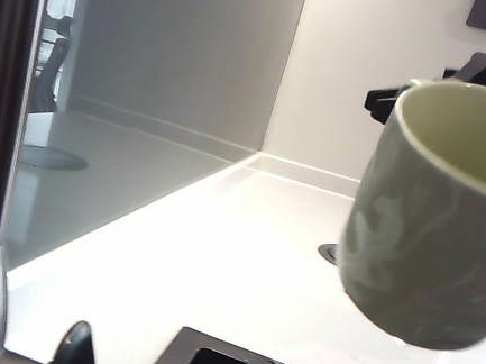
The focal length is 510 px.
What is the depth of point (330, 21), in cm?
129.3
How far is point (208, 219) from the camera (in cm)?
86.5
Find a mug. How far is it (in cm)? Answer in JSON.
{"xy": [442, 254], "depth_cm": 21.5}
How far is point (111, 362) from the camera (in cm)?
40.7
